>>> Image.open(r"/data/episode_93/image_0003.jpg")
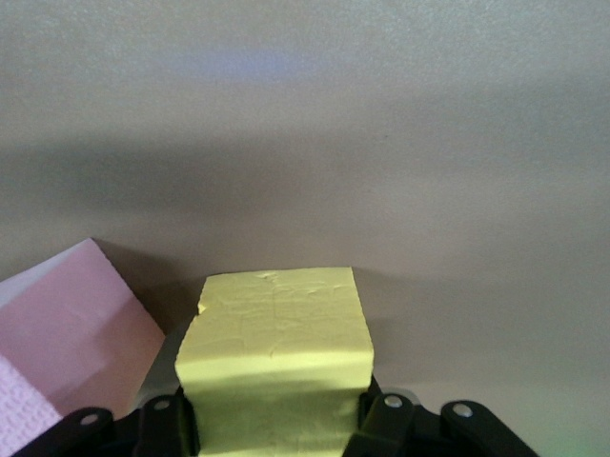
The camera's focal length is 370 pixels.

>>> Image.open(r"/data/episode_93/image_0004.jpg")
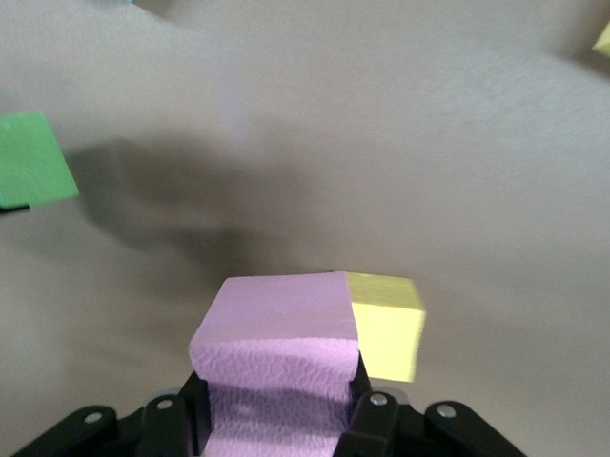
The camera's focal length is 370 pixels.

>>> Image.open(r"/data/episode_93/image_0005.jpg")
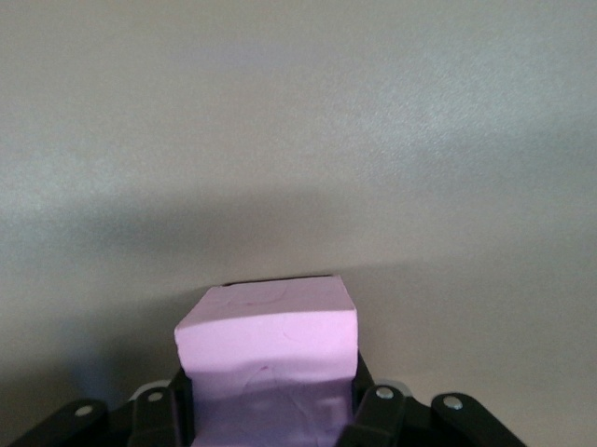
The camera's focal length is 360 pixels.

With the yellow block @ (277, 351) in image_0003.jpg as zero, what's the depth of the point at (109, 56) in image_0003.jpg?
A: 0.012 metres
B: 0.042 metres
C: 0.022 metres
C
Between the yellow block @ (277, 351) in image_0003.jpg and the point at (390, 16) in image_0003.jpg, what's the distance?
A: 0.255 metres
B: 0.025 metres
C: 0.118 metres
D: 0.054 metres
C
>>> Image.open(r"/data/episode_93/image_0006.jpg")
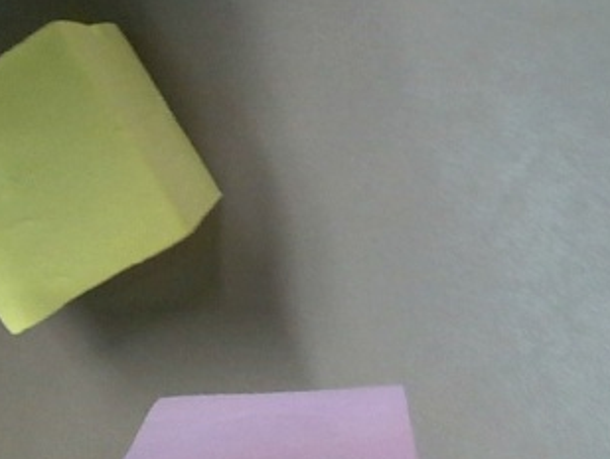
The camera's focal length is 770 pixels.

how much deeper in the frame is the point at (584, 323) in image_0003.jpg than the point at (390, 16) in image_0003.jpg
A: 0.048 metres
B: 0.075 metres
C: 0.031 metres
A
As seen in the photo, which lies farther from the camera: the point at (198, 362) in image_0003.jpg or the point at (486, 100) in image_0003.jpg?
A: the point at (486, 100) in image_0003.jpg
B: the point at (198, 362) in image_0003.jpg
A
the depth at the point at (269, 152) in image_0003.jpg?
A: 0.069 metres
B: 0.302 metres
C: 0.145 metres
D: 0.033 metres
C
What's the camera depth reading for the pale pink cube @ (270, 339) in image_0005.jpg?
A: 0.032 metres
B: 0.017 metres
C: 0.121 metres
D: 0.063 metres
C
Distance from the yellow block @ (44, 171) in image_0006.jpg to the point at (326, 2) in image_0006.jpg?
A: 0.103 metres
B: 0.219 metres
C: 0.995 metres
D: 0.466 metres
A
